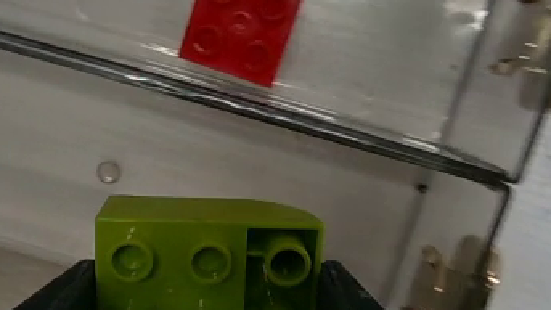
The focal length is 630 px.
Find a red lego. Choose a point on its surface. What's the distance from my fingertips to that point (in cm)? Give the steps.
Where the fingertips would meet: pixel (199, 277), depth ≈ 14.9 cm
Red lego: pixel (246, 12), depth ≈ 19.1 cm
Ahead = object depth - fingertip depth = 19.1 - 14.9 = 4.2 cm
Right of the fingertips ≈ 1.3 cm
Down from the fingertips ≈ -7.6 cm
Straight-line distance = √(ahead² + right² + down²) = √(4.2² + 1.3² + (-7.6)²) = 8.8 cm
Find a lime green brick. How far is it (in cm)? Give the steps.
Location: (203, 277)
Opposite edges: (97, 274), (315, 281)
Size in the image = √((315 - 97)² + (281 - 274)²) = 218 px
Actual size ≈ 4.7 cm
Depth = focal length × actual size / size in the image = 630 × 4.7 / 218 = 13.6 cm
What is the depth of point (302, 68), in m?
0.21
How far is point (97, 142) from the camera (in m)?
0.22
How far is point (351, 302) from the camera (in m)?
0.12
